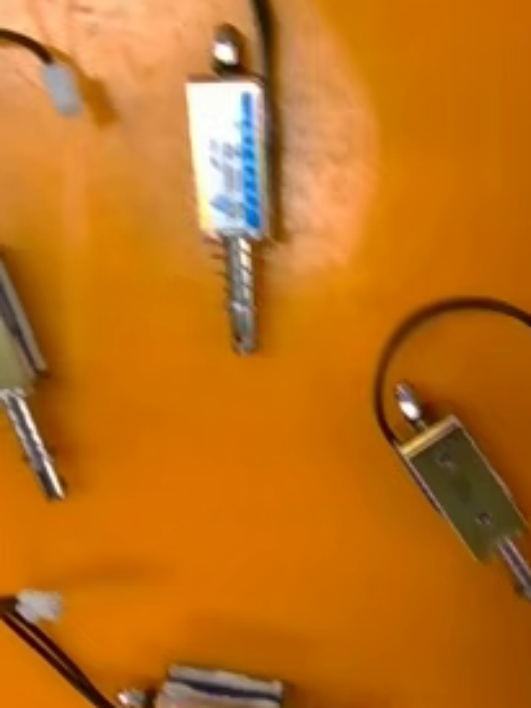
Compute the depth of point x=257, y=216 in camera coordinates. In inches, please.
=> Point x=257, y=216 appears at a camera distance of 7.9 in.
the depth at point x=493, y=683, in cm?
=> From the lens, point x=493, y=683 is about 22.8 cm away.
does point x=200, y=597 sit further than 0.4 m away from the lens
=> No.
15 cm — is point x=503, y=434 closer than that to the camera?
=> No.
